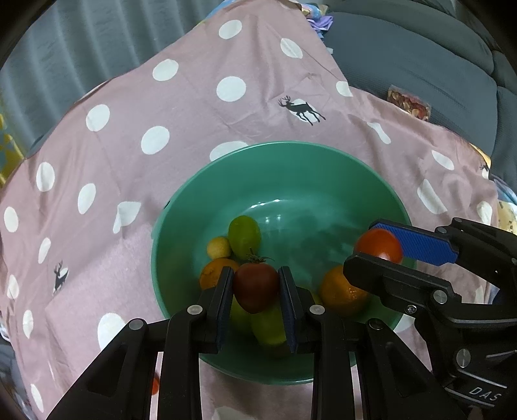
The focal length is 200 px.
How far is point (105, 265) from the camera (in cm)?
19.8
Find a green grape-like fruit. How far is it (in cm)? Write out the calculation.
Location: (244, 235)
Opposite edges: (230, 244), (260, 231)
Apparent size = √((260 − 230)² + (244 − 231)²) = 33 px
Actual size ≈ 3.3 cm
Distance from the camera = focal length × actual size / apparent size = 200 × 3.3 / 33 = 20.0 cm
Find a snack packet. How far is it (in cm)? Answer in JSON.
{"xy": [408, 103], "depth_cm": 31.4}
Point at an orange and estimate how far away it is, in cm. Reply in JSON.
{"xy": [340, 292], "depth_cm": 13.9}
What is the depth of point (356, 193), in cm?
18.1
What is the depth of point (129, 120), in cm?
34.0
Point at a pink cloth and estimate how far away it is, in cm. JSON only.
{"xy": [161, 107], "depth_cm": 35.7}
